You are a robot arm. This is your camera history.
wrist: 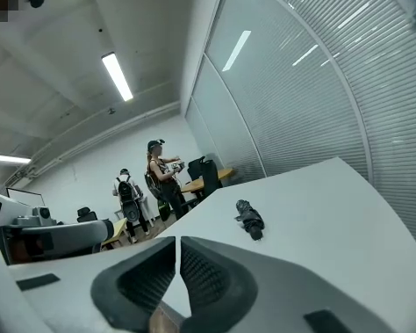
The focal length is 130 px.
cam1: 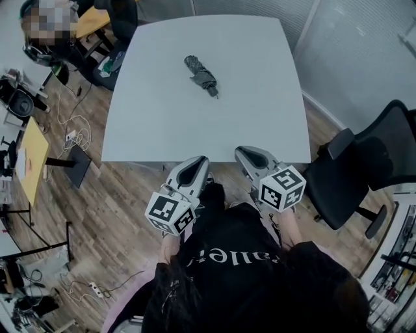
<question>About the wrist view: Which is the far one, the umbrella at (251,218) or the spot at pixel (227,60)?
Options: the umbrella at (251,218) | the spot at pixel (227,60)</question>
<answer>the spot at pixel (227,60)</answer>
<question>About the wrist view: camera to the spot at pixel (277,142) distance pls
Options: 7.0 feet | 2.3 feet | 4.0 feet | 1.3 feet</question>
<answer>4.0 feet</answer>
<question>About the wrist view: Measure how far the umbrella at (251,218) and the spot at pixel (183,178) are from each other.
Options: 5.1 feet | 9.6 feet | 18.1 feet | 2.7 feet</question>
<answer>9.6 feet</answer>
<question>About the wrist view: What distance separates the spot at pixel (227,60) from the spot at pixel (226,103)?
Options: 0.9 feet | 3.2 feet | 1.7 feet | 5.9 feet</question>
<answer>1.7 feet</answer>
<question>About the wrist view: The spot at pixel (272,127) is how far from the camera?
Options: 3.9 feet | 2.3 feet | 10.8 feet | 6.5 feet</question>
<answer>3.9 feet</answer>
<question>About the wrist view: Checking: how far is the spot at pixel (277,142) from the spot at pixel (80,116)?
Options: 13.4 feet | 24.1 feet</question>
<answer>13.4 feet</answer>
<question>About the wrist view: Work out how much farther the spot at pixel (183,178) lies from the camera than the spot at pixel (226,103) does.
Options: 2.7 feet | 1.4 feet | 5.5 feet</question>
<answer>5.5 feet</answer>
